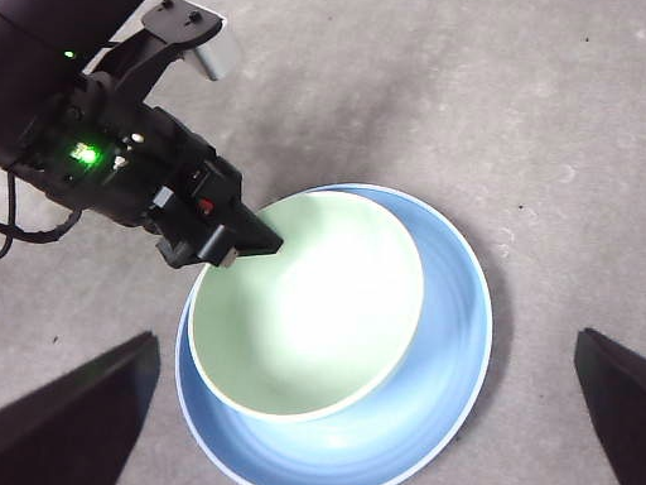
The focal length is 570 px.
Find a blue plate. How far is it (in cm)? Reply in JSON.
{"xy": [347, 456], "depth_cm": 32.9}
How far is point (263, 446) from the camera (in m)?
0.335
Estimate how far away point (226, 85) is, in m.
0.517
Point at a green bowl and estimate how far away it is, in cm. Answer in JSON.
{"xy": [299, 330], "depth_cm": 36.1}
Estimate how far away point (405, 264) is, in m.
0.334
